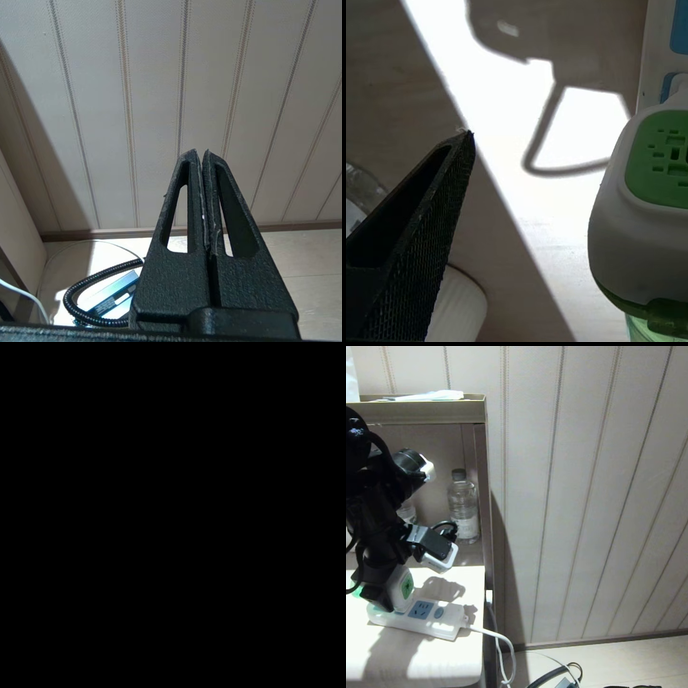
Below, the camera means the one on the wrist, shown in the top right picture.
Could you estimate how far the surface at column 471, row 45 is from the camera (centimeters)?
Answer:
About 18.8 centimeters
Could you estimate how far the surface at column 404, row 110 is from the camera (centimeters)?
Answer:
About 23.3 centimeters
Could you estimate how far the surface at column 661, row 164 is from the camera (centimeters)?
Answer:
About 8.6 centimeters
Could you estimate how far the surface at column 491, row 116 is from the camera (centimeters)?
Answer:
About 21.4 centimeters
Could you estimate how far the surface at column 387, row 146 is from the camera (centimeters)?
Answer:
About 26.0 centimeters
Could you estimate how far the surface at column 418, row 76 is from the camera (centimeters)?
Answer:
About 21.2 centimeters
